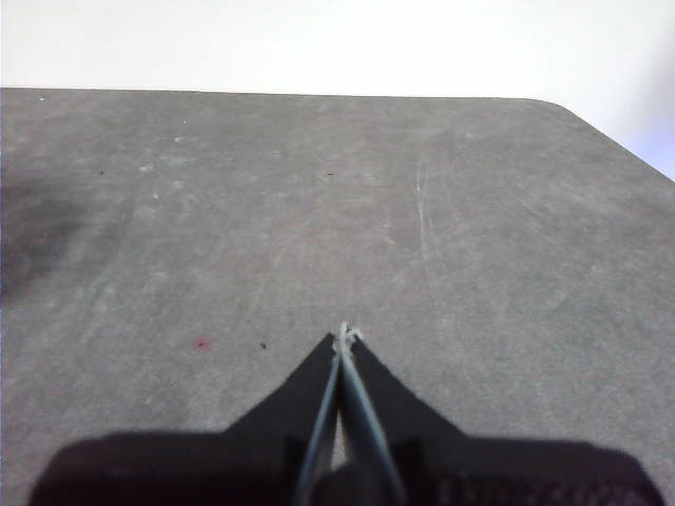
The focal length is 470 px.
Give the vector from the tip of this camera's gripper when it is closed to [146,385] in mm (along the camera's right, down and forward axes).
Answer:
(-109, 47, 126)

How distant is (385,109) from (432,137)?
12.2 cm

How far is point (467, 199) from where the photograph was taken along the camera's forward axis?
18.38 inches

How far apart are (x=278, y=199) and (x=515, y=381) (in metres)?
0.265

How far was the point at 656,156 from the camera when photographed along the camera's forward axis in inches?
29.84

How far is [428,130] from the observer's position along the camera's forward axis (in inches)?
24.76

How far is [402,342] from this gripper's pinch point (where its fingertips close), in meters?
0.172

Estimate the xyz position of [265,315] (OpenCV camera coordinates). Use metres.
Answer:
(-0.053, 0.042, 0.311)

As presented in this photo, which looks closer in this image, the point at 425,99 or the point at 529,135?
the point at 529,135

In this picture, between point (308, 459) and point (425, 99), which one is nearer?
point (308, 459)

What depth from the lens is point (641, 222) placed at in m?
0.445

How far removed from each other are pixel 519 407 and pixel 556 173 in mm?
347

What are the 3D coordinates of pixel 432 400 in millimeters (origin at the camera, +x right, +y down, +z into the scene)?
(48, 82, 263)

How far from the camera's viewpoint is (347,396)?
10.8 cm

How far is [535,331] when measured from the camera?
12.35 inches

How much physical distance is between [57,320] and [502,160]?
0.466m

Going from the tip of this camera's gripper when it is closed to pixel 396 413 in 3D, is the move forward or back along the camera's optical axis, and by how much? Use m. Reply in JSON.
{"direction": "back", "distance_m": 0.047}

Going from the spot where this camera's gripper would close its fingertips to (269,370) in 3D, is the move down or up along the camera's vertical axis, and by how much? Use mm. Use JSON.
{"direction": "down", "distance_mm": 43}

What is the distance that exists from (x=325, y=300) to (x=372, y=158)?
0.258m

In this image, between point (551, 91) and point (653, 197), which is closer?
point (653, 197)

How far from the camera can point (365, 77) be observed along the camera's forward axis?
712 mm

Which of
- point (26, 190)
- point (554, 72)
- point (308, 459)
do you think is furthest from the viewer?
point (554, 72)

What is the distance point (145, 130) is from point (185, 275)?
31.1cm

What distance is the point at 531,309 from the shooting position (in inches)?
13.04

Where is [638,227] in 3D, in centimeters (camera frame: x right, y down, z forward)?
(26.7, -2.2, 43.7)

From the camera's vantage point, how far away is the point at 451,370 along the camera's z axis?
281 mm

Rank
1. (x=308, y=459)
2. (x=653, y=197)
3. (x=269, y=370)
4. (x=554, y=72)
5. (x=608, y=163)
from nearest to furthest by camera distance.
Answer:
1. (x=308, y=459)
2. (x=269, y=370)
3. (x=653, y=197)
4. (x=608, y=163)
5. (x=554, y=72)
